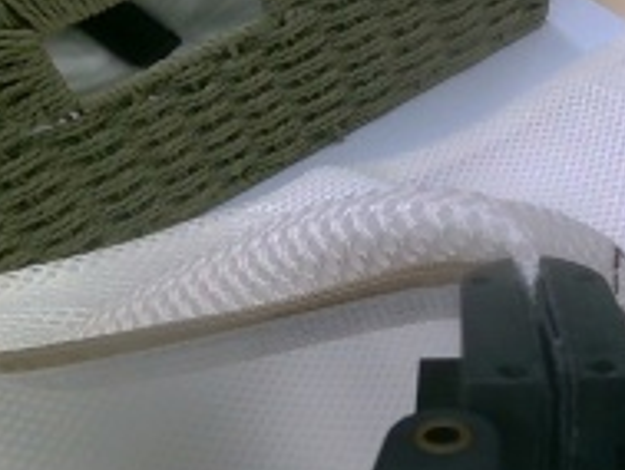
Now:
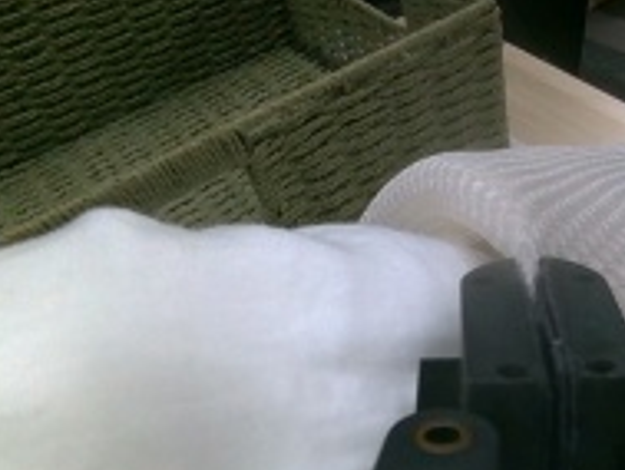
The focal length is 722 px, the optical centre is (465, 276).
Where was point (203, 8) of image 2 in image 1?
out of view
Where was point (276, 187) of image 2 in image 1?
out of view
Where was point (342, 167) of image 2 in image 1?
out of view
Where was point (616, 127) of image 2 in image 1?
out of view
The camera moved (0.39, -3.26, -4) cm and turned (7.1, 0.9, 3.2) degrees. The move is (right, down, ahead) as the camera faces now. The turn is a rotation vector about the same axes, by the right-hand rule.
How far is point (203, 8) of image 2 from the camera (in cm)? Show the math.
Match in image 1: out of view, so can't triangulate
Estimated depth ≈ 53.0 cm
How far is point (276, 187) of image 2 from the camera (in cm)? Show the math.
Match in image 1: out of view, so can't triangulate
Estimated depth ≈ 33.4 cm
